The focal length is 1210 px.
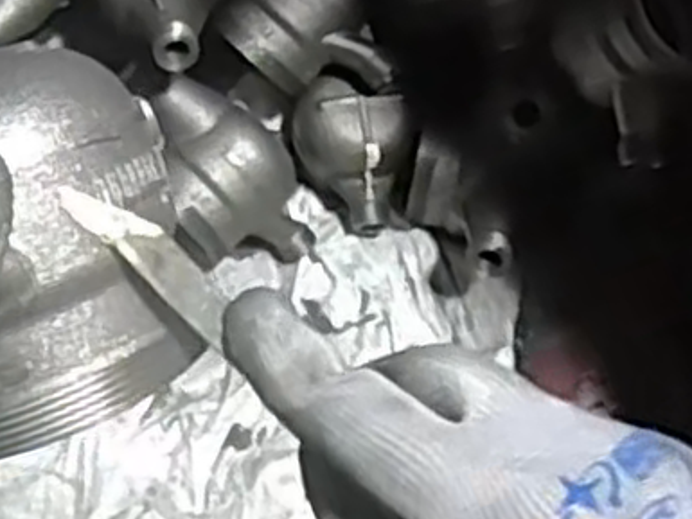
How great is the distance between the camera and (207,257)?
748 mm

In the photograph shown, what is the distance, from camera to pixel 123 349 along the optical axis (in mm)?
263

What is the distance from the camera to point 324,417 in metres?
0.248

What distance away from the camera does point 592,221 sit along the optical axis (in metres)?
0.750

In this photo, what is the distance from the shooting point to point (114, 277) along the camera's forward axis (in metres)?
0.258

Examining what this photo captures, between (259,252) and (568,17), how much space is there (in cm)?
25.5

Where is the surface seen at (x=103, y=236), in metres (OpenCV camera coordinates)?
(-0.051, -0.005, 0.253)

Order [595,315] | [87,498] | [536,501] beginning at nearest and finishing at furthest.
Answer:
[536,501] → [87,498] → [595,315]

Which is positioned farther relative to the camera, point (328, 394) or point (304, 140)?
point (304, 140)

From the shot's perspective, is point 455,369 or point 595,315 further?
point 595,315

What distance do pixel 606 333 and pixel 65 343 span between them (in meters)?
0.540

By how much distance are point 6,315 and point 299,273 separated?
1.750ft

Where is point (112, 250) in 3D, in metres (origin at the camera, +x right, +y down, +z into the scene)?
(-0.050, -0.002, 0.256)

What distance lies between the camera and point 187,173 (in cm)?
72.2

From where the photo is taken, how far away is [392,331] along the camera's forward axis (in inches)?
30.20

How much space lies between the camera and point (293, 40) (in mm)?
717

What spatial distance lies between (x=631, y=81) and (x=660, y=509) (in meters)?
0.438

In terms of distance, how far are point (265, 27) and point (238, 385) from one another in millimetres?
216

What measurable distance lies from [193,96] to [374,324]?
0.599ft

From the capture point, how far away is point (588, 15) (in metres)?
0.638

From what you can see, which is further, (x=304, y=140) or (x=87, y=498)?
(x=304, y=140)

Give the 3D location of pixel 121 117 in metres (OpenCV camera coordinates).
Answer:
(-0.051, -0.032, 0.267)

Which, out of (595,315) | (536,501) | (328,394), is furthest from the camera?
(595,315)
